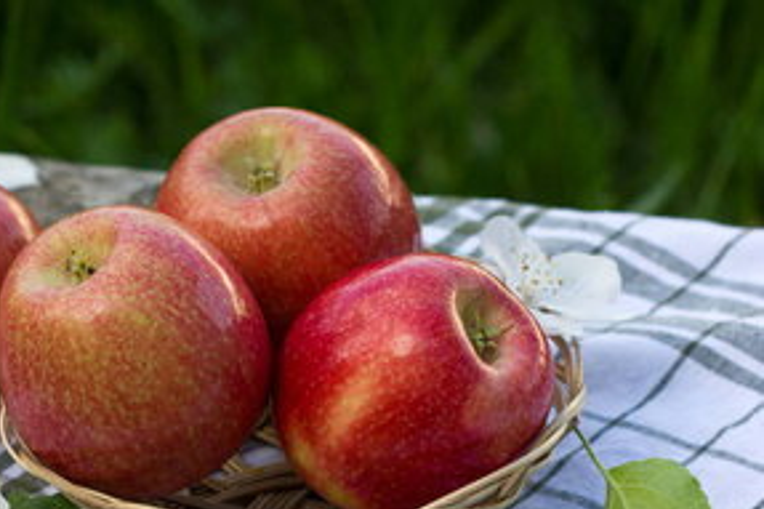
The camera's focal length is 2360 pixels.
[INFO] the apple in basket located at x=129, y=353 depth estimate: 0.63 m
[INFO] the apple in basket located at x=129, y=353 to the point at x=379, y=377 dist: 0.07 m
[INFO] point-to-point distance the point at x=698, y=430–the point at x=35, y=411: 0.21 m
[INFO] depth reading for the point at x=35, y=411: 0.64 m
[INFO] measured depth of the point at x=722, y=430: 0.72 m
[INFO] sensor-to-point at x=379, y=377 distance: 0.63 m
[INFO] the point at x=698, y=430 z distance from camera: 0.72 m
